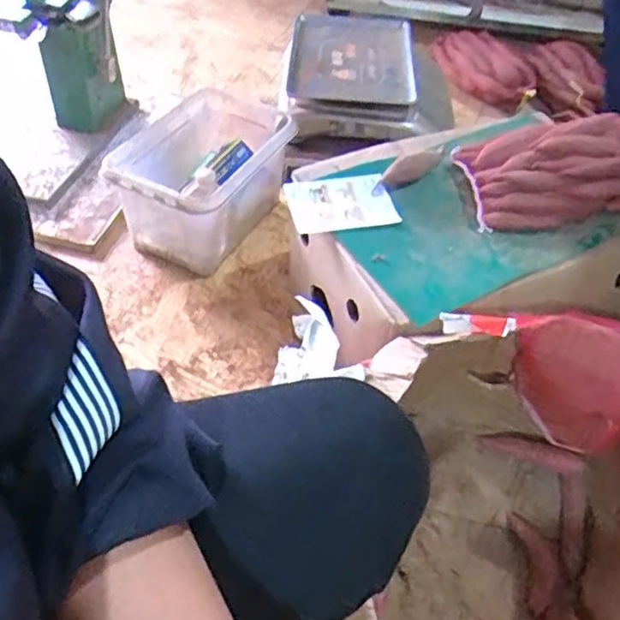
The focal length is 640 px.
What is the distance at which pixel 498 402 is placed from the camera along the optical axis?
0.816 meters

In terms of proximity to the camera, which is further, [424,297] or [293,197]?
[293,197]

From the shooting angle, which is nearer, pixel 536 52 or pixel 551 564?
pixel 551 564

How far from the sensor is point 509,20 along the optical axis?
1038 mm

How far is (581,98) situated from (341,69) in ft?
1.264

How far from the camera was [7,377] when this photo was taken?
0.255 meters

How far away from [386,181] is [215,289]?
1.091ft

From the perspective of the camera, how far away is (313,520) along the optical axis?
0.380 m

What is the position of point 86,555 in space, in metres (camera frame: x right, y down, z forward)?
(-0.104, 0.114, 0.298)

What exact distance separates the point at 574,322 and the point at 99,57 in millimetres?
842

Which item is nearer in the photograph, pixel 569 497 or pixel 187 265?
pixel 569 497

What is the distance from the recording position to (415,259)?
77.0cm

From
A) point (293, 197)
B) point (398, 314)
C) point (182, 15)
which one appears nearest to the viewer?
point (398, 314)

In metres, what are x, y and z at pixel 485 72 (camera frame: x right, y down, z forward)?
(0.305, -0.414, 1.117)

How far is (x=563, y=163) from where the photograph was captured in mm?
751

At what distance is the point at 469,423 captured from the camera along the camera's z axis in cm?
85.3

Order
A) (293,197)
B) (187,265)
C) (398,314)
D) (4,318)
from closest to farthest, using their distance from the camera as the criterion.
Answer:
(4,318) < (398,314) < (293,197) < (187,265)

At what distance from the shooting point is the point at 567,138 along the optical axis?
0.732 metres

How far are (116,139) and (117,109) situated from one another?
1.99 inches

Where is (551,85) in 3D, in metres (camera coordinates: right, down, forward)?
(0.397, -0.370, 1.056)

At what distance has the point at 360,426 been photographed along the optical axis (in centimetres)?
39.7

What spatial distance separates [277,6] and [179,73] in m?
0.255

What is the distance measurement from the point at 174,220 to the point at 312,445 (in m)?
0.652
